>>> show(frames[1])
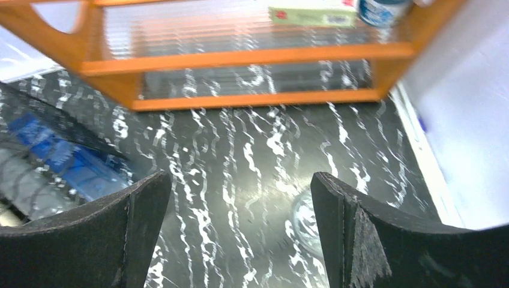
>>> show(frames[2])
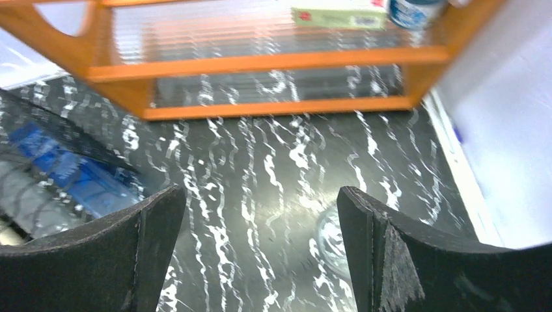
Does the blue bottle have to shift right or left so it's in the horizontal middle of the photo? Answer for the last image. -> left
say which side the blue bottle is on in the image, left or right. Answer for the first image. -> right
